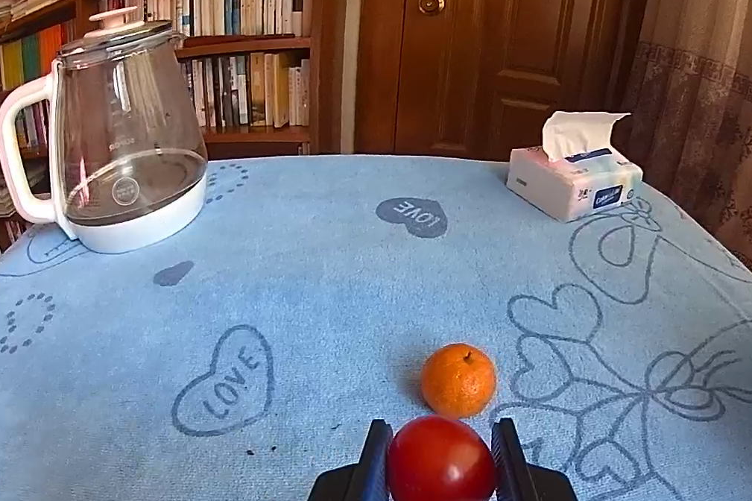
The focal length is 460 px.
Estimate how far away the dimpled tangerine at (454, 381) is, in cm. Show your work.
Real size ≈ 4.0 cm
Edges: (419, 381), (496, 381)
Size in pixels = 496 − 419 = 77 px
Depth = focal length × real size / size in pixels = 460 × 4.0 / 77 = 23.9 cm
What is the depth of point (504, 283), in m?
0.34
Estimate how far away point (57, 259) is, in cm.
29.8
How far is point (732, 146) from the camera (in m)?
0.85
